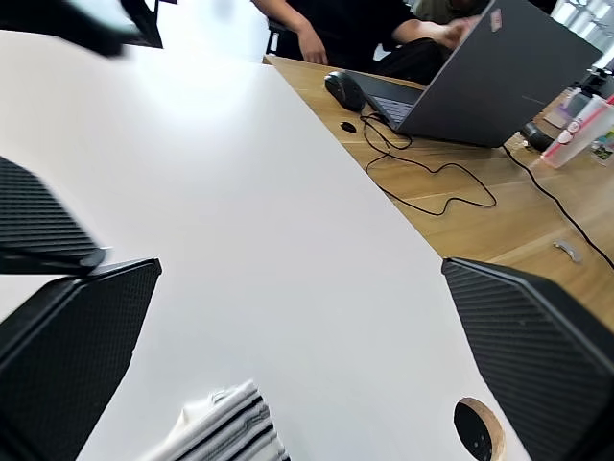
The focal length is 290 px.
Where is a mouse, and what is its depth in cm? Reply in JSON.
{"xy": [343, 90], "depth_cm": 53.0}
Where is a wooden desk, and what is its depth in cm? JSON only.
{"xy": [499, 240], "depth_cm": 44.5}
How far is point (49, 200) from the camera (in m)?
0.073
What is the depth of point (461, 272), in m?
0.085
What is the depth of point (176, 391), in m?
0.181
